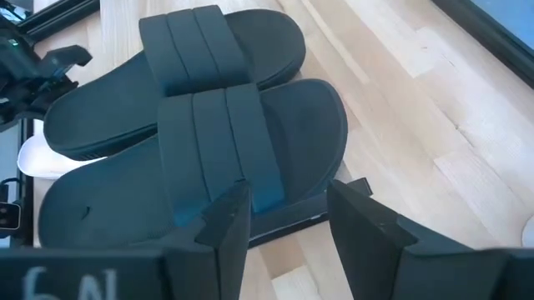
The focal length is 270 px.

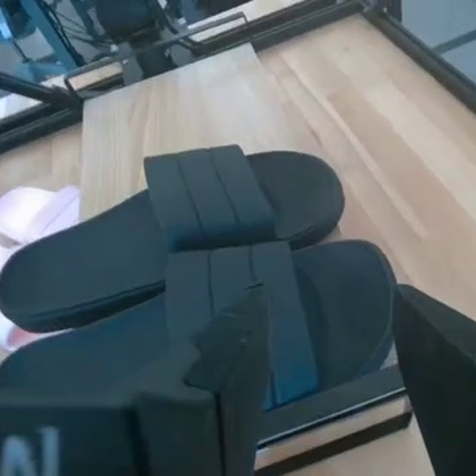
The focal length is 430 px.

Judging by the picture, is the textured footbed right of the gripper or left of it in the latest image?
left
